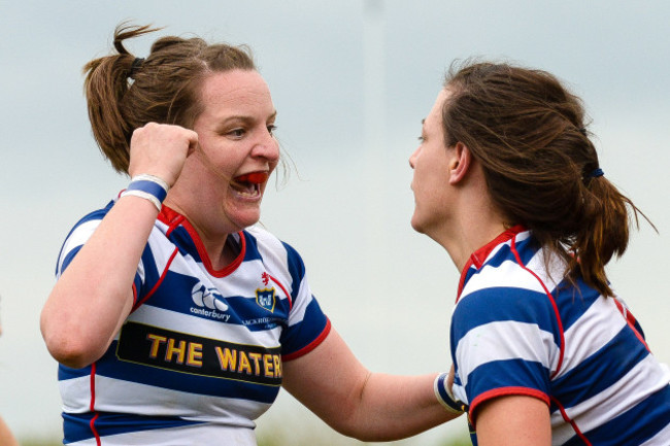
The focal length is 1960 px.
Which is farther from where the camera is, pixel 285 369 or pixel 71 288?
pixel 285 369

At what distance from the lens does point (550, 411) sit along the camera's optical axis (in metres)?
5.57

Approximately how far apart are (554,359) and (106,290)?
51.0 inches

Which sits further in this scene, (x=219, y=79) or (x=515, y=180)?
(x=219, y=79)

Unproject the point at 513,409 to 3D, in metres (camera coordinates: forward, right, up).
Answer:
(5.14, 0.47, -0.49)

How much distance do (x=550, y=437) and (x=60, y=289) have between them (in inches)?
58.5

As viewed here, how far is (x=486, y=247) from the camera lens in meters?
6.03

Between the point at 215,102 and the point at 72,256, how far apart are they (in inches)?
45.8

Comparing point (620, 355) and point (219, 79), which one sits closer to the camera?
point (620, 355)

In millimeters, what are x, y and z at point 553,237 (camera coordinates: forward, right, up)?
(6051, 672, -44)

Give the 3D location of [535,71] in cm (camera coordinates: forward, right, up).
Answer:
(648, 66, 50)

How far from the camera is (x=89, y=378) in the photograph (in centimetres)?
634

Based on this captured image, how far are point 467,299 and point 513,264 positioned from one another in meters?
0.21

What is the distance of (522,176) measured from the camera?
19.6 ft

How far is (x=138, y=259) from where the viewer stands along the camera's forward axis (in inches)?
230

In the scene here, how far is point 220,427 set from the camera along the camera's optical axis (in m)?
6.69

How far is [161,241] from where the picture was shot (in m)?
6.49

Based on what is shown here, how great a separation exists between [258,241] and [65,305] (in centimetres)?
199

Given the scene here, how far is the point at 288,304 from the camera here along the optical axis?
7.43m

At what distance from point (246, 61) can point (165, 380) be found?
158cm

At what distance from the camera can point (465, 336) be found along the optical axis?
5445mm
